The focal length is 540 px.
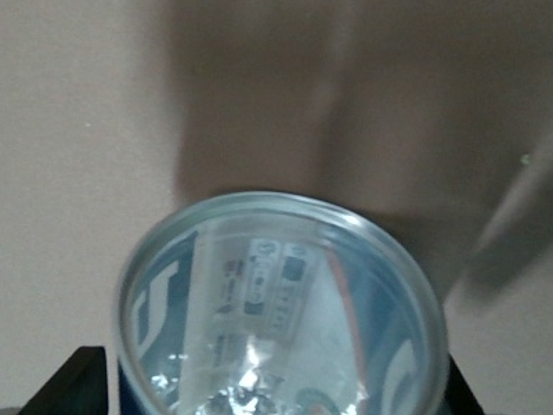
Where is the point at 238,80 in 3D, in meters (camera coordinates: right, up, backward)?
(-0.009, 0.031, -0.130)

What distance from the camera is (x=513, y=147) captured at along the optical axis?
4.77 inches

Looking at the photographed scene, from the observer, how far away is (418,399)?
0.120m

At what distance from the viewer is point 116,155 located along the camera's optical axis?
6.11 inches

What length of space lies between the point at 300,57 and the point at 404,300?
6.5cm

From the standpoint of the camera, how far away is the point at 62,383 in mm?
131

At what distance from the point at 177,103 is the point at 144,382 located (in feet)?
0.226

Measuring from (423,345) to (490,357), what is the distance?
52 mm

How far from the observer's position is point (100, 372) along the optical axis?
0.150 meters

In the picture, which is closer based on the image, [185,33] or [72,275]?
[185,33]

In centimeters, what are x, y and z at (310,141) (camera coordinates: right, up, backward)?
(0.9, 1.7, -13.5)

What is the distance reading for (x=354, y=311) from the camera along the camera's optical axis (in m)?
0.148

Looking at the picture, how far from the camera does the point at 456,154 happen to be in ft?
0.414

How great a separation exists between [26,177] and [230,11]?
92mm

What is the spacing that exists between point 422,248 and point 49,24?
0.373 feet

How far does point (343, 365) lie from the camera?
0.153 metres

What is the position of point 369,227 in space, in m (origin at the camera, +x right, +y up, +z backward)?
(0.025, -0.005, -0.143)

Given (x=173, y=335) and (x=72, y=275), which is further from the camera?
(x=72, y=275)

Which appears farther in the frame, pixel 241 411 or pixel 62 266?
pixel 62 266

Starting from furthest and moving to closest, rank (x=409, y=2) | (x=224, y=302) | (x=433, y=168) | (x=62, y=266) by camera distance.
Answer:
(x=62, y=266)
(x=224, y=302)
(x=433, y=168)
(x=409, y=2)

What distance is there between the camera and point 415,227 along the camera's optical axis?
143 mm

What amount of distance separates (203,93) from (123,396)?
0.072m

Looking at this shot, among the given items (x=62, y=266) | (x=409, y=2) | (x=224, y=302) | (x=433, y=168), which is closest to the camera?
(x=409, y=2)
